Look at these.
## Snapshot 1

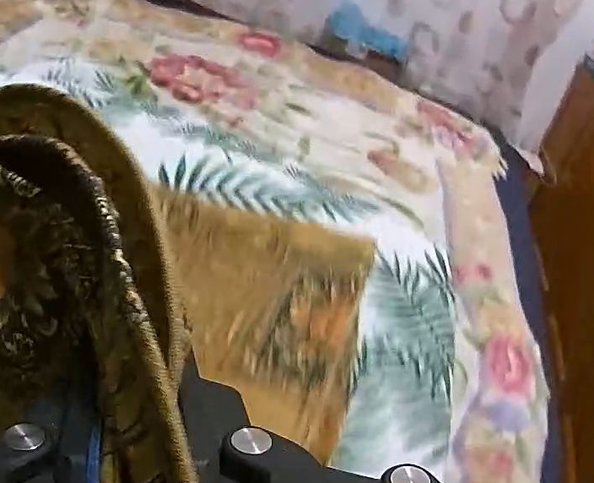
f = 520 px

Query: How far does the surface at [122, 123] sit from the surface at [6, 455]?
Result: The distance separating the surface at [6, 455] and the surface at [122, 123] is roughly 33.9 cm.
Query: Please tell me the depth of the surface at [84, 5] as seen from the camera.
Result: The distance between the lens and the surface at [84, 5] is 118.0 cm.
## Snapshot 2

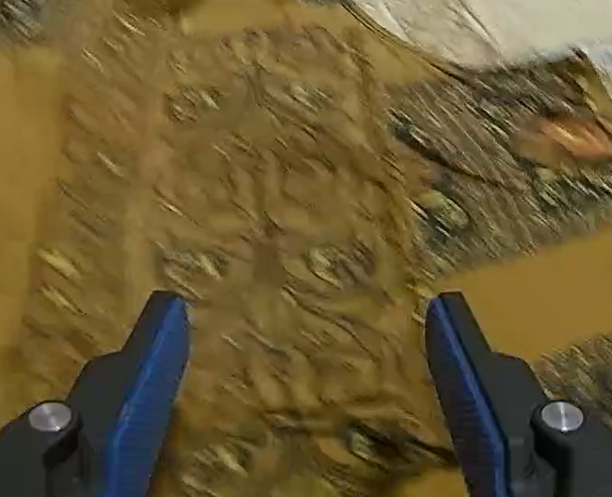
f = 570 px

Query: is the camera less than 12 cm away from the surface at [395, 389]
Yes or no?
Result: No.
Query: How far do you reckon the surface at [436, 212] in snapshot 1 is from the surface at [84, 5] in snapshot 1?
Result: Between the surface at [436, 212] in snapshot 1 and the surface at [84, 5] in snapshot 1, the distance is 100.4 cm.
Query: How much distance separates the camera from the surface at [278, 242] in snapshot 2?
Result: Relative to the camera, the surface at [278, 242] in snapshot 2 sits at a depth of 18.2 cm.
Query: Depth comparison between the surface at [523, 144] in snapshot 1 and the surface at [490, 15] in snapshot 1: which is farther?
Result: Of the surface at [523, 144] in snapshot 1 and the surface at [490, 15] in snapshot 1, the more remote from the camera is the surface at [523, 144] in snapshot 1.
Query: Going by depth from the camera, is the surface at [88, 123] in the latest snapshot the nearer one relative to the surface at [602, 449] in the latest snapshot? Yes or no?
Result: No.
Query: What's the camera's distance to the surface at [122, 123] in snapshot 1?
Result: The range from the camera to the surface at [122, 123] in snapshot 1 is 37.0 cm.
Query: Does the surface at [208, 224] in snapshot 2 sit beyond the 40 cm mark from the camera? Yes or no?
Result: No.
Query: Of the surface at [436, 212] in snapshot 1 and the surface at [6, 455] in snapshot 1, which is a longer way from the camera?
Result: Of the surface at [436, 212] in snapshot 1 and the surface at [6, 455] in snapshot 1, the more remote from the camera is the surface at [436, 212] in snapshot 1.
